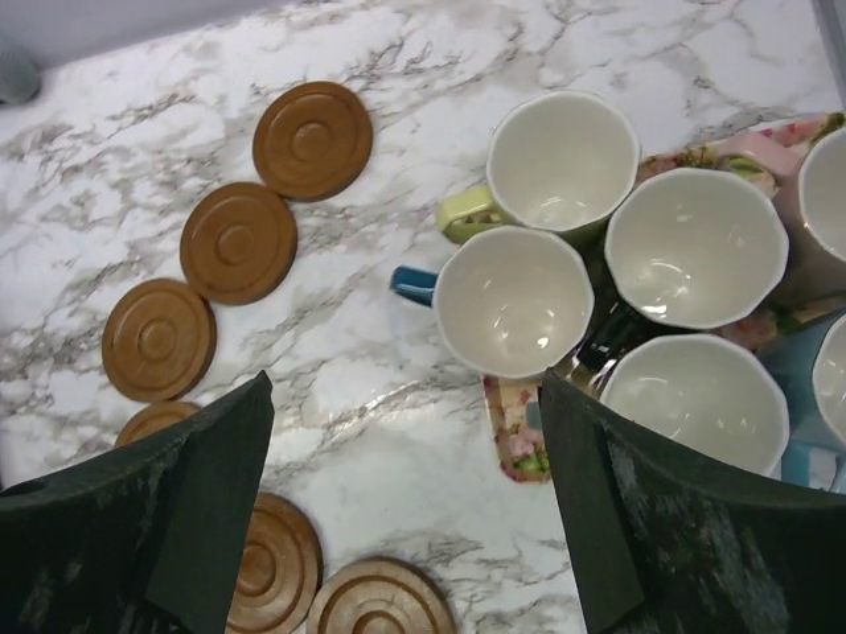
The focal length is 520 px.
> left shift needed to align gripper with the pink cup? (yes/no)
No
> Tell me the sideways offset of the floral tray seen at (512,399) relative to the end effector. Answer in inches.
Right: 2.7 in
> How far is the fingertip position from the pale yellow-green ceramic mug? Answer in inches.
8.3 in
> tcp to the floral tray along the approach axis, how far
Answer in inches.
4.6 in
> How far forward, along the gripper's axis, is the pink cup from the tips of the jaws? Answer in inches.
4.8 in
